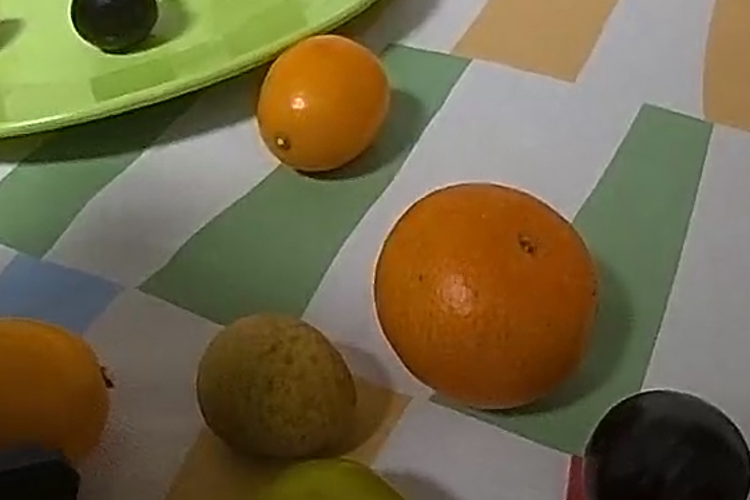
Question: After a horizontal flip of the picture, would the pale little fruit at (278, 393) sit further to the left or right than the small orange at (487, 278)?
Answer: right

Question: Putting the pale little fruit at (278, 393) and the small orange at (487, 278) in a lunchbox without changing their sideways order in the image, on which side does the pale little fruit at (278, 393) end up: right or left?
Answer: left

